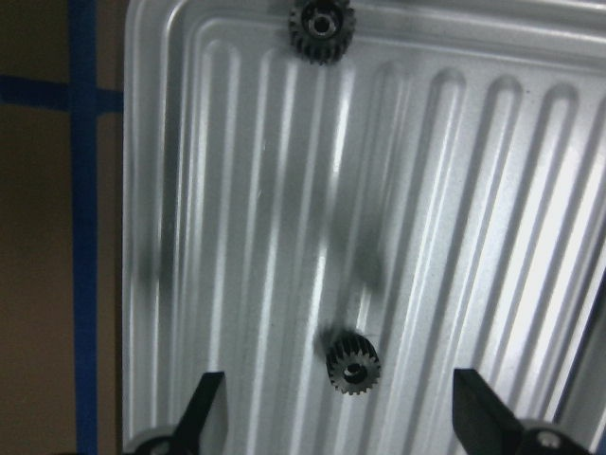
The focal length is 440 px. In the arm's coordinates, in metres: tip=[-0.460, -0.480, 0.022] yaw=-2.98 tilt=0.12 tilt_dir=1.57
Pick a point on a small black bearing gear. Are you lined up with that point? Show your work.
Small black bearing gear: pixel (320, 24)
Going straight down, the gripper lands at: (335, 364)
Error right in the image ~ -0.004 m
Error up in the image ~ 0.124 m
Image right, in the arm's axes = (cos(yaw), sin(yaw)) = (cos(-2.98), sin(-2.98)) = (-0.987, -0.161)
Image up, in the arm's axes = (-sin(yaw), cos(yaw)) = (0.161, -0.987)
Move = error right * image right + error up * image up = -0.004 * (-0.987, -0.161) + 0.124 * (0.161, -0.987) = (0.024, -0.122) m
New position = tip + move = (-0.460, -0.480) + (0.024, -0.122) = (-0.436, -0.602) m
Distance to move = sqrt(0.024**2 + (-0.122)**2) = 0.124 m
Lined up (within 0.02 m)? 0.124 >= 0.02, so no
